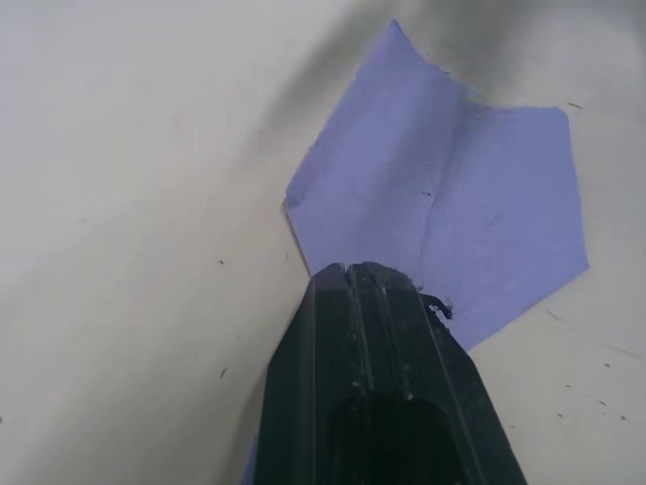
Let me check the distance from point (266, 304) to point (520, 351).
A. 1.7 in
B. 2.5 in
C. 1.1 in
D. 0.7 in
B.
Which has the lower depth value, point (520, 351) or point (387, 300)?
A. point (520, 351)
B. point (387, 300)
B.
Find the depth of point (328, 352).
A. 11.5 in
B. 5.3 in
C. 2.4 in
C.
What's the camera's distance to point (266, 304)?
A. 2.3 in
B. 3.9 in
C. 1.4 in
D. 0.8 in
B.
Could you work out the distance between point (587, 354) and point (328, 352)?
A. 5.7 in
B. 3.1 in
B.
